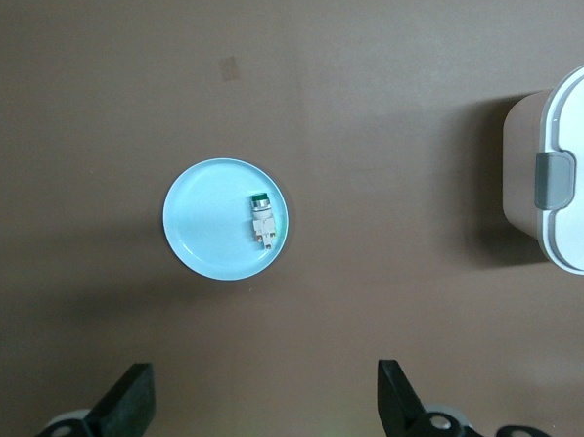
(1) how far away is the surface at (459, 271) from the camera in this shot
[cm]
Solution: About 59.5 cm.
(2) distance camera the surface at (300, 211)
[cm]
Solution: About 57.4 cm.
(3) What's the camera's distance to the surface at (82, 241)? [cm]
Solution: About 58.2 cm.
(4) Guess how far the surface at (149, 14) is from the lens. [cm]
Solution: About 51.6 cm.
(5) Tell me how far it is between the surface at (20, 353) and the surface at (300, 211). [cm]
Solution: About 52.4 cm.
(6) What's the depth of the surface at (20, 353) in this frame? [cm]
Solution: About 62.1 cm.
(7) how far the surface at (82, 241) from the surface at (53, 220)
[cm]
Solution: About 5.3 cm.
